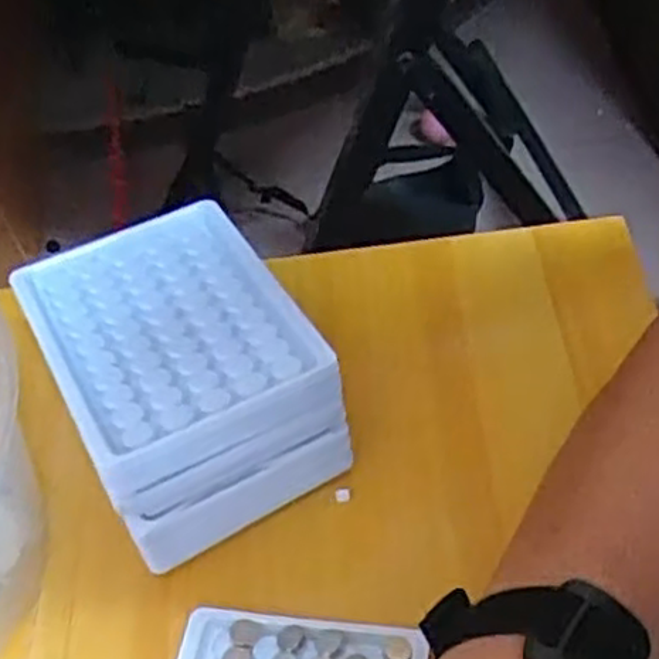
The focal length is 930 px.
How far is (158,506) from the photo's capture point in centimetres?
36.9

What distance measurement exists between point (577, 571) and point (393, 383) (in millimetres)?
173

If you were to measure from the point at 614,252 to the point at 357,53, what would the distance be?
0.898 meters

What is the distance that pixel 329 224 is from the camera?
3.885 feet

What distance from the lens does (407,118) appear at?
126.1 centimetres

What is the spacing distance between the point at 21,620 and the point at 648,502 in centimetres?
25.3

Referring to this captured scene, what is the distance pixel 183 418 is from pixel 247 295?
71 millimetres

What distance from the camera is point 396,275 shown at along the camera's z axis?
19.09 inches

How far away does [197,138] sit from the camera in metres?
1.495

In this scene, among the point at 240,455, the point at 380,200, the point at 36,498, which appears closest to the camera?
the point at 240,455

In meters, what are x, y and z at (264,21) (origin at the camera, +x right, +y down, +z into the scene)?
(-0.083, -0.403, 1.256)

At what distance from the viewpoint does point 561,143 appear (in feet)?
4.530

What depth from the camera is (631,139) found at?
1.373m

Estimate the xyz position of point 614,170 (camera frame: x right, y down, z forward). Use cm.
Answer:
(42.7, -23.8, 137.6)

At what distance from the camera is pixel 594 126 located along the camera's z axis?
4.457 feet

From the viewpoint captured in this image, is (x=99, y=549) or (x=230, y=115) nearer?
(x=99, y=549)

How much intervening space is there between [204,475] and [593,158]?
114.1 cm

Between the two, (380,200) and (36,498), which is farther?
(380,200)

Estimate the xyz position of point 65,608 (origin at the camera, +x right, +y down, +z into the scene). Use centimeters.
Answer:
(-10.8, 11.5, 39.0)

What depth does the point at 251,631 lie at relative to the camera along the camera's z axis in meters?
0.371

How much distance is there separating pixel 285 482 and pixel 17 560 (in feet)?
0.379

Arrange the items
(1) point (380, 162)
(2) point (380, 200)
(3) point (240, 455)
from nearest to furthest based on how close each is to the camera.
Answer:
(3) point (240, 455) → (2) point (380, 200) → (1) point (380, 162)

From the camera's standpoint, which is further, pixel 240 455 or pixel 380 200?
pixel 380 200
